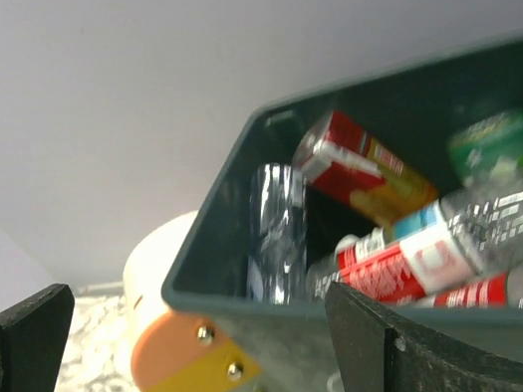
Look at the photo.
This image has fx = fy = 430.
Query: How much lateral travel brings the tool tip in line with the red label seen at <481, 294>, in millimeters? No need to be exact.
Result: right by 179
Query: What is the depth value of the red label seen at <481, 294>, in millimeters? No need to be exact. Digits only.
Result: 277
